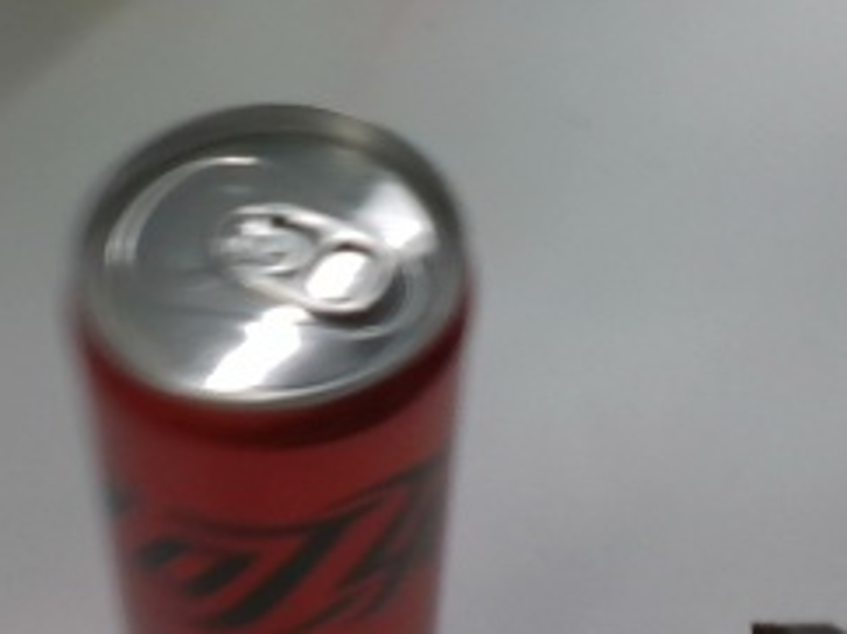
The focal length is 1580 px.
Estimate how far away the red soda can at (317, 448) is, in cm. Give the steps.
True span ≈ 4.5 cm
Edges: (99, 448), (453, 448)
Apparent span = 453 − 99 = 354 px
Distance = focal length × true span / apparent span = 1580 × 4.5 / 354 = 20.1 cm
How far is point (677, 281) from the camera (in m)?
0.35
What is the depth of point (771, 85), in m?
0.39
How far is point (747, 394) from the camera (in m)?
0.33
